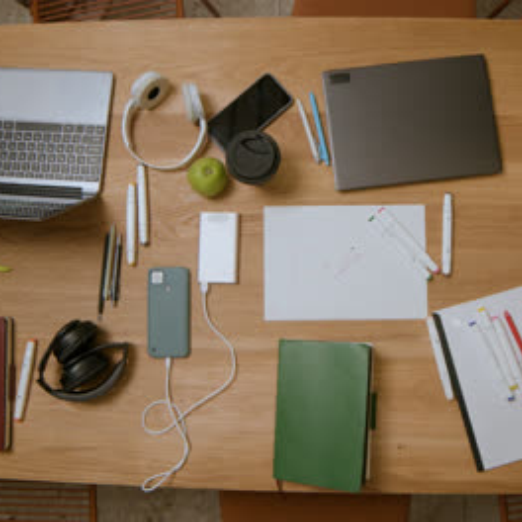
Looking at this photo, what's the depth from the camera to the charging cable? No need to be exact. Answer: About 96 cm
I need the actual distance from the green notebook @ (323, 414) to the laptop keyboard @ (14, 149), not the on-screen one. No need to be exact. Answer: About 72 cm
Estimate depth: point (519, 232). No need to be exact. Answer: About 99 cm
